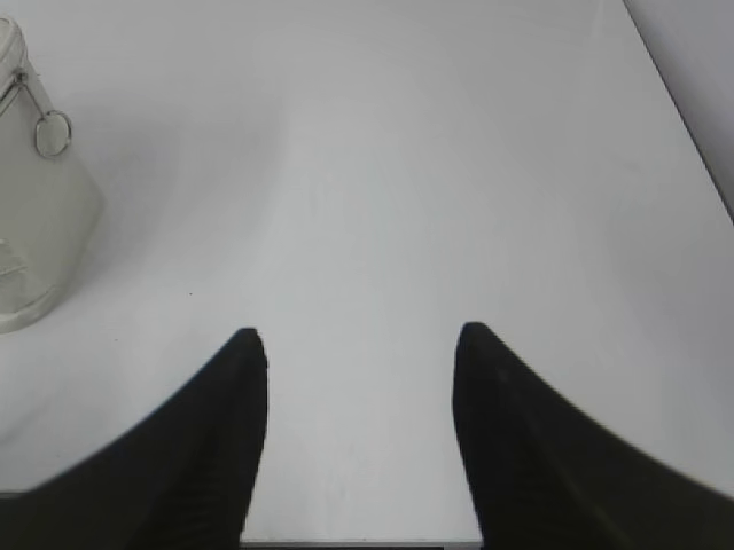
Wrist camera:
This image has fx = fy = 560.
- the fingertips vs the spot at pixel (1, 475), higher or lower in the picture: higher
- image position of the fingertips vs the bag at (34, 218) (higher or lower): lower
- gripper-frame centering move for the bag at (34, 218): left by 7.9in; down by 2.1in
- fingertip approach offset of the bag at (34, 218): 9.4in
